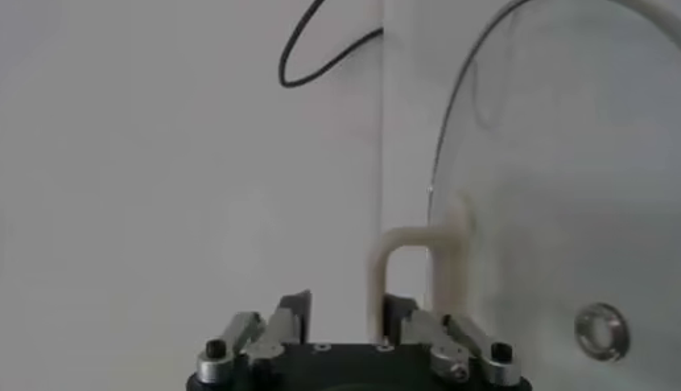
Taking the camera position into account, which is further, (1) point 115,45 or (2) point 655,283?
(1) point 115,45

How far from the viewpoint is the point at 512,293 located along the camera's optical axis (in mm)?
216

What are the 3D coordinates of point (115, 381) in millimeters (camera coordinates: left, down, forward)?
(278, 228, 518)

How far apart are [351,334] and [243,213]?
206mm

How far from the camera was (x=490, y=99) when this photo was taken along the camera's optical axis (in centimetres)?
24.6

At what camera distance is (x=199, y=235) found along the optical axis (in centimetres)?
52.7

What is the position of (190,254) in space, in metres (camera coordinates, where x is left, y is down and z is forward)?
(0.185, 0.072, 0.527)

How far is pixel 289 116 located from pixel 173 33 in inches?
6.69

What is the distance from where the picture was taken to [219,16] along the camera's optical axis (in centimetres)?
52.2

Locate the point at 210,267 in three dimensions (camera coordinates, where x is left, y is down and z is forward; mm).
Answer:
(162, 89, 531)

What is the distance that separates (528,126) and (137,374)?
20.78 inches

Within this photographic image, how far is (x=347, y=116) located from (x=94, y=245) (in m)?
0.347

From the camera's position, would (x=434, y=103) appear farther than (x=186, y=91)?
No

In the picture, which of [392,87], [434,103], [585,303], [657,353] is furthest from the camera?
[392,87]

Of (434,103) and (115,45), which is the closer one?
(434,103)

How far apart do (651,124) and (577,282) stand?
65 millimetres

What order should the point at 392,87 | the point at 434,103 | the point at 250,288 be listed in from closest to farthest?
the point at 434,103 < the point at 392,87 < the point at 250,288

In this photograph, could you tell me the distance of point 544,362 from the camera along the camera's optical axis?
19.1 cm

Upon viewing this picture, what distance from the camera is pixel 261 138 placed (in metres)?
0.534

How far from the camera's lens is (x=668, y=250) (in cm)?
13.4

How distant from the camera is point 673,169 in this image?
0.435ft

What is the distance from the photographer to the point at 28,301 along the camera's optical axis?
1.645 ft

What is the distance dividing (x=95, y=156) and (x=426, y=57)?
397 mm
